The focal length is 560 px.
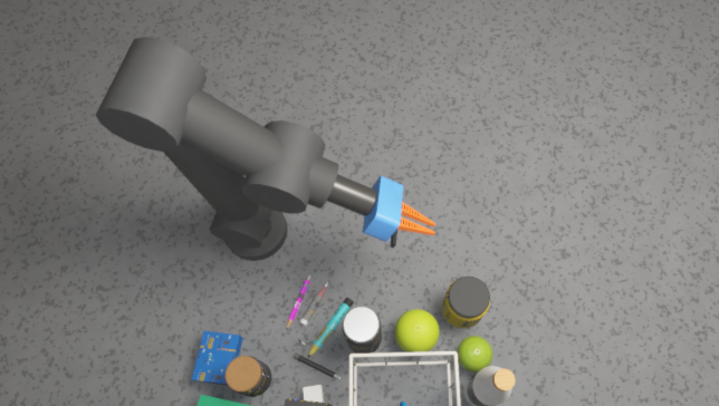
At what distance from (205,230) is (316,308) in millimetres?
283

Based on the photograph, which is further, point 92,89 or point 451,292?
point 92,89

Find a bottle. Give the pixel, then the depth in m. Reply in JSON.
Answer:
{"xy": [489, 387], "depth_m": 0.828}

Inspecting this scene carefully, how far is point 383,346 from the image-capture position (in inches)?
40.90

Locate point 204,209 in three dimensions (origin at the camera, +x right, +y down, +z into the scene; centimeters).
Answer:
(-31.6, 1.3, 116.9)

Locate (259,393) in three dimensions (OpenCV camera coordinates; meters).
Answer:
(-0.176, 0.337, 0.990)

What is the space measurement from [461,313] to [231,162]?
47.0cm

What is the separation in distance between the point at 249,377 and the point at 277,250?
26.7 cm

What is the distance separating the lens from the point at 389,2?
1.363 metres

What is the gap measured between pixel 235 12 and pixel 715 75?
1.142 m

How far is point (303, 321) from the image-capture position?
1050 mm

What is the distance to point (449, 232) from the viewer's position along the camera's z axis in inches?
44.15

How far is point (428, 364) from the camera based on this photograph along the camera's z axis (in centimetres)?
101.5

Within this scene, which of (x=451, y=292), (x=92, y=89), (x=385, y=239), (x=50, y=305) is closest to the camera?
(x=385, y=239)

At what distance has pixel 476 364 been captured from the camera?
37.96 inches

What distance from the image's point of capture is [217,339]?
3.384ft

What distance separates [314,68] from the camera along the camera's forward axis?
4.250 feet

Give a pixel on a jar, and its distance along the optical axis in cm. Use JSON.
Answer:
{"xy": [248, 376], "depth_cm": 93.9}
